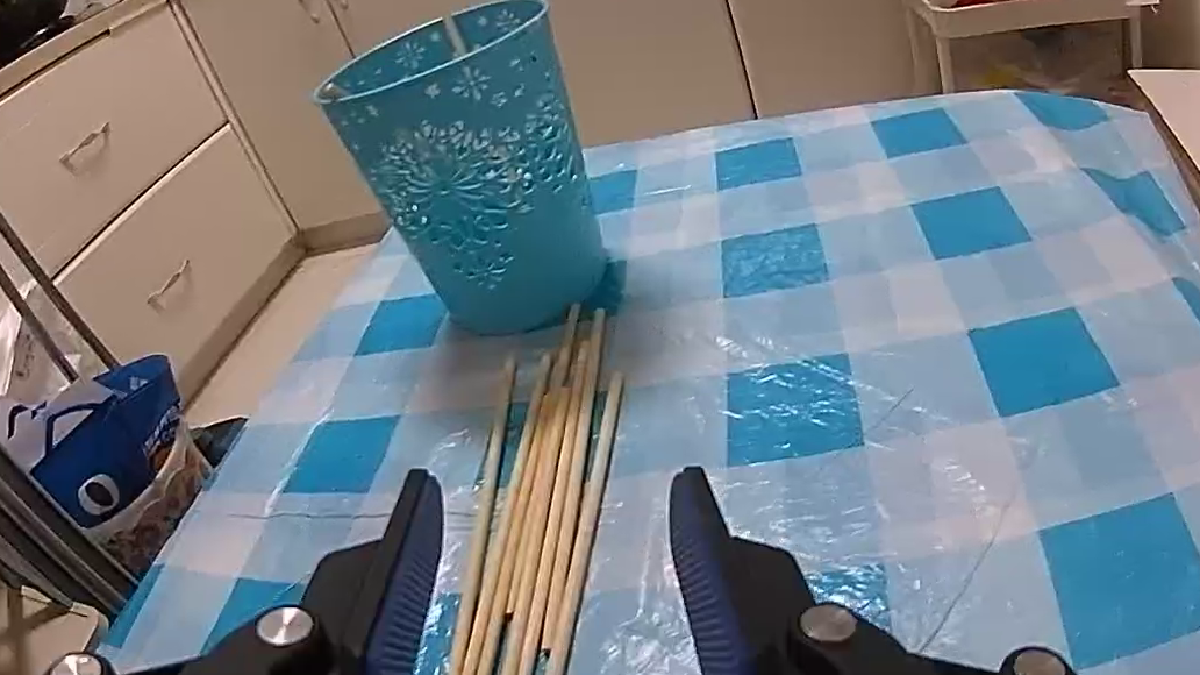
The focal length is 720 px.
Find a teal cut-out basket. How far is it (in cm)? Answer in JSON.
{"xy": [451, 116], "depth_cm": 31.7}
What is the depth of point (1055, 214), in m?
0.314
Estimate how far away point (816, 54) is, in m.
1.131
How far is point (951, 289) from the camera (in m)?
0.308
